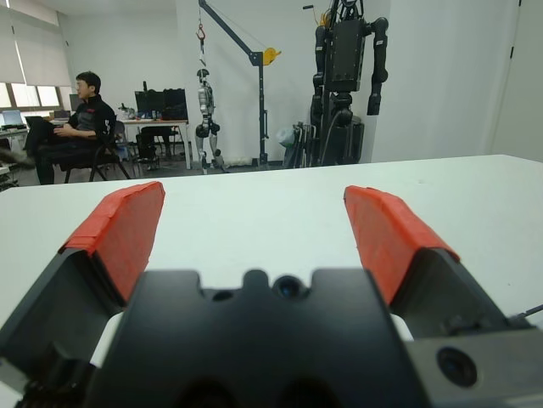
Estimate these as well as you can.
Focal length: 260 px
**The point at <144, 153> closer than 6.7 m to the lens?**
yes

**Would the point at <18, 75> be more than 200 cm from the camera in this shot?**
yes

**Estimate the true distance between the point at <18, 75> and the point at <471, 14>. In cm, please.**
512 cm

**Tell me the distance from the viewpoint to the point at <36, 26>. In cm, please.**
343 cm

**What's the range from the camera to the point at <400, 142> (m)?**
2.40 m

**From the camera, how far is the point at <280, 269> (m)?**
0.26 m

